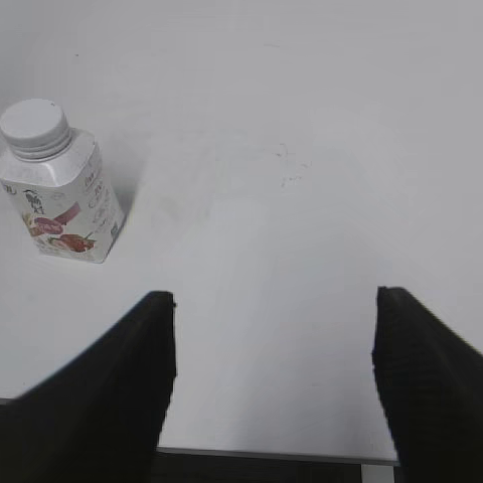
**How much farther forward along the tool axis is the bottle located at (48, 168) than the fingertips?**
Something like 19.7 centimeters.

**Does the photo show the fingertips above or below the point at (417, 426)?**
In the photo, the fingertips are above the point at (417, 426).

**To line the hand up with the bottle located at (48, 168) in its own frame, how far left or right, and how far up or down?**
It's 13.7 centimeters to the left and 2.3 centimeters down in the gripper's frame.

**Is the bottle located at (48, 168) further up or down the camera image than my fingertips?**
In the camera image, the bottle located at (48, 168) appears further up.

